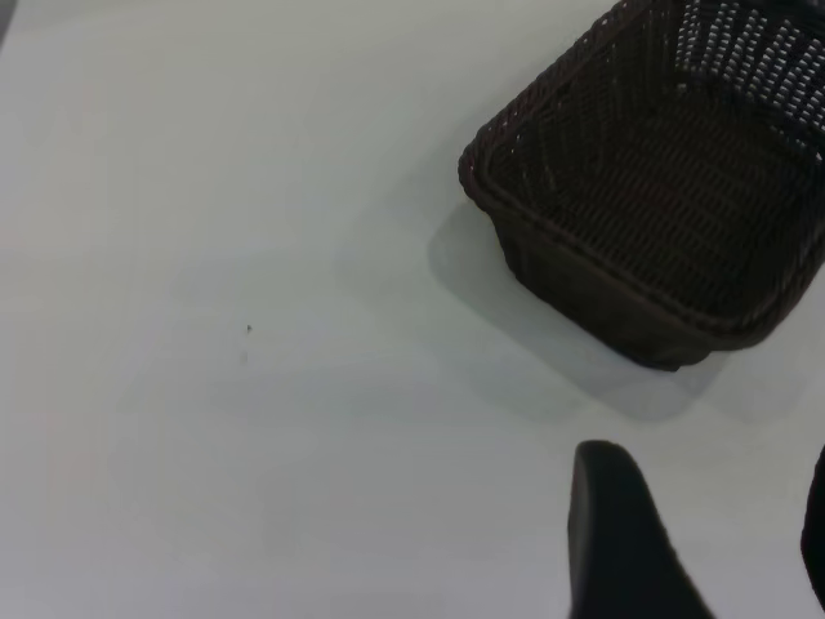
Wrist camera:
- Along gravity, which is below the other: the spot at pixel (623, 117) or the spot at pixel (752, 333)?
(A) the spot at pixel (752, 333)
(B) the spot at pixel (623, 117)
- (B) the spot at pixel (623, 117)
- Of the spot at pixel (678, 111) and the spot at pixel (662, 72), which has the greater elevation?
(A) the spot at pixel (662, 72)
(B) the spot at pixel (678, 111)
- (A) the spot at pixel (662, 72)
